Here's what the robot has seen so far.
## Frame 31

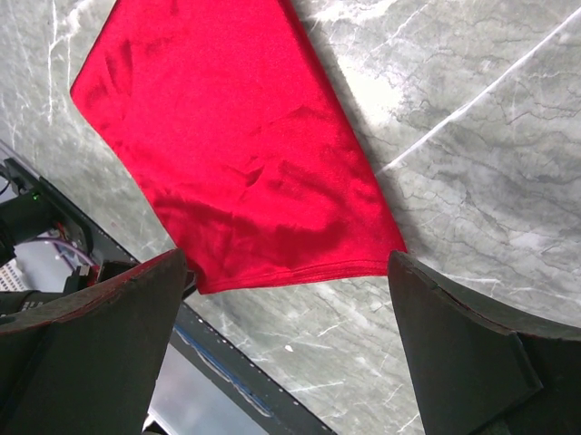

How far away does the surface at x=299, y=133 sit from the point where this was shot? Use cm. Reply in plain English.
Roughly 21.2cm from the viewpoint.

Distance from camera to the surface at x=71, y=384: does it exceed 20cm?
no

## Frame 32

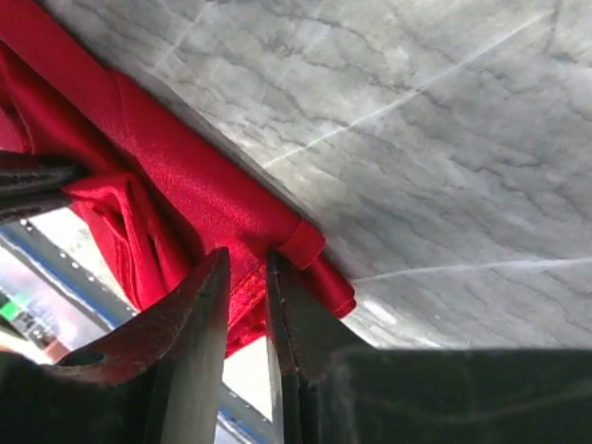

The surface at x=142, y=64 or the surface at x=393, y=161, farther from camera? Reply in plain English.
That's the surface at x=142, y=64.

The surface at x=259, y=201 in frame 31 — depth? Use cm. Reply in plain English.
Its depth is about 26.1cm.

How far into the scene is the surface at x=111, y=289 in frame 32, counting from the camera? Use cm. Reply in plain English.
That's 33.0cm.

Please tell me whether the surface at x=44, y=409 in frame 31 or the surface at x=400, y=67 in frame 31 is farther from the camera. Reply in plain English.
Farther: the surface at x=400, y=67 in frame 31

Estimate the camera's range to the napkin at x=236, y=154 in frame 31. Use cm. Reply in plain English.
Approximately 25.3cm.

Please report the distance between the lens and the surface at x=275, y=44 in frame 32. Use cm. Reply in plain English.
Around 9.7cm.

